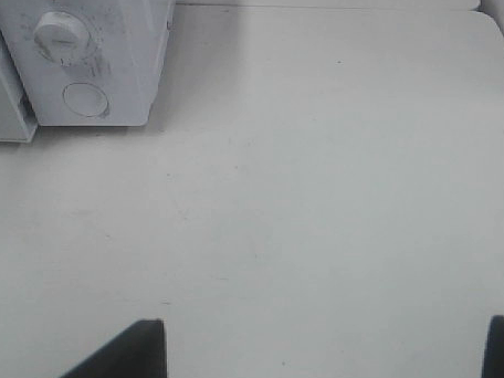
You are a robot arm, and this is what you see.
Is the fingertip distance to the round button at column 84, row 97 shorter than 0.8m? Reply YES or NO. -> YES
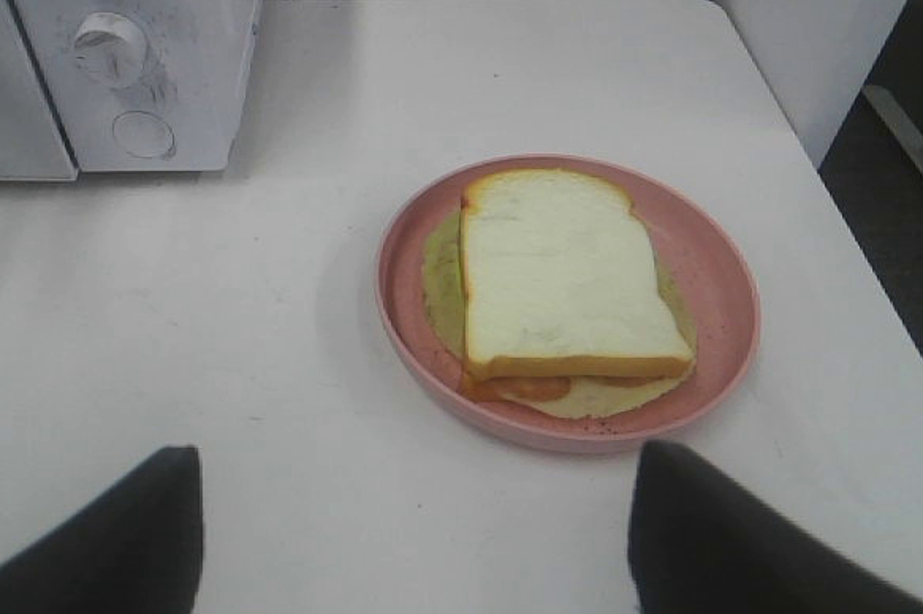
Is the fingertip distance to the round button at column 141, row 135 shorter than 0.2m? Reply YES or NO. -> NO
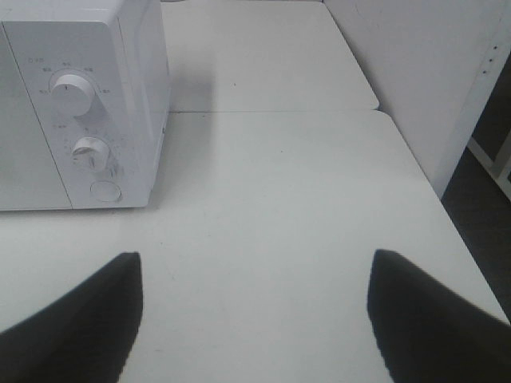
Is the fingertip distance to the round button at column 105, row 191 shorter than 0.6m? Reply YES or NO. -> YES
